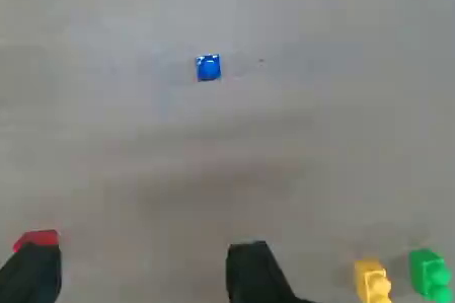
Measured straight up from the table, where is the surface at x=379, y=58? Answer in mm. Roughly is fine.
The surface at x=379, y=58 is 0 millimetres above the table.
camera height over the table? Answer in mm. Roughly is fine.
The lens's height over the table is 575 millimetres.
